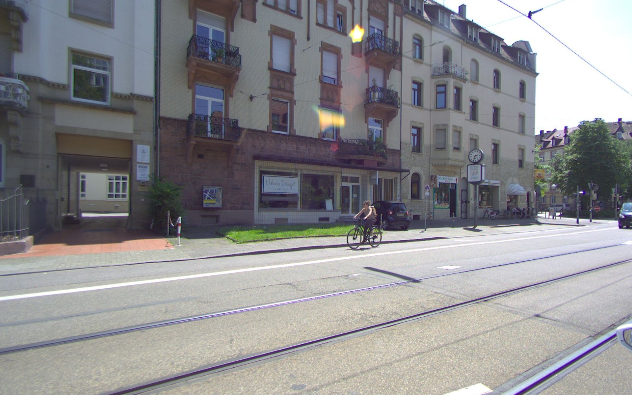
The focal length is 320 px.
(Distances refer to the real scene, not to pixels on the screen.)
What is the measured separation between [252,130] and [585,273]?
600 inches

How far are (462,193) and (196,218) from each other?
23376mm

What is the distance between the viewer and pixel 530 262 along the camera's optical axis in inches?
325

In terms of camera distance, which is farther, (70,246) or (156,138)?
(156,138)

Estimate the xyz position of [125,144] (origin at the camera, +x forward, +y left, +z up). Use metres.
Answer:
(15.09, 8.98, 2.50)

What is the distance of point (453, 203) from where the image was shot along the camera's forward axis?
2783 cm

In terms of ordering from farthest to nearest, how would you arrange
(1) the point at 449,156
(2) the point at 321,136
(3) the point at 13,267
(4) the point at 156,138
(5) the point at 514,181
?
(5) the point at 514,181 > (1) the point at 449,156 > (2) the point at 321,136 > (4) the point at 156,138 > (3) the point at 13,267

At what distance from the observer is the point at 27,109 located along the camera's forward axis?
1244 centimetres

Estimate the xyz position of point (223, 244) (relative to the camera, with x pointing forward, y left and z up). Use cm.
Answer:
(1061, 312, -140)

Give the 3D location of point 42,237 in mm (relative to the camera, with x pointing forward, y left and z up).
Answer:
(10998, 9357, -1221)

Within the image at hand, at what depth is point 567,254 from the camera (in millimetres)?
9506

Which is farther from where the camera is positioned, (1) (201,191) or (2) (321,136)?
(2) (321,136)

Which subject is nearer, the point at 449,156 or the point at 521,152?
the point at 449,156

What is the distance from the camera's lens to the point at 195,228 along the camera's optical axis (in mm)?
14271

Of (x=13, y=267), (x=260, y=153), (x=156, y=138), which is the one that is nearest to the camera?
(x=13, y=267)

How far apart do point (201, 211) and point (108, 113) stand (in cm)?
572

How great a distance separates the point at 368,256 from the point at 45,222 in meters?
12.8

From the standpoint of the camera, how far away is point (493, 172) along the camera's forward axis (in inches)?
1244

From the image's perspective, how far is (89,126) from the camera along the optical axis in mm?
13599

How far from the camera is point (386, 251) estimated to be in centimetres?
991

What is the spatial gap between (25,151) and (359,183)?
17.6m

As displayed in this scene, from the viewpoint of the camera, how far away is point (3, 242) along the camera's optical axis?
325 inches

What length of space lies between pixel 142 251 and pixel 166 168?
7.21 meters
